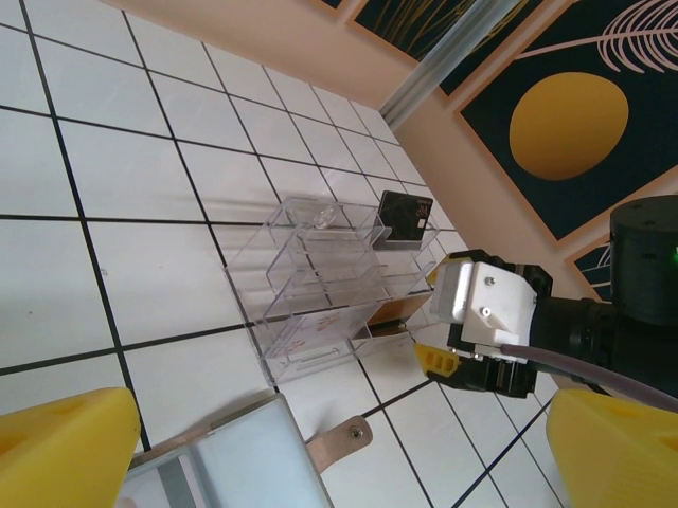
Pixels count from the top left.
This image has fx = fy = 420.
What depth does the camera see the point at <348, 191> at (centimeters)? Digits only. 56.1
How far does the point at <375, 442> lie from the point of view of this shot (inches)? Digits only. 13.5
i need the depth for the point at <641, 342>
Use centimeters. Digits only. 25.7
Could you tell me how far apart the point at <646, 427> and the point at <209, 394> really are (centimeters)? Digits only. 25.4
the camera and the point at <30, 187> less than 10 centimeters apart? no
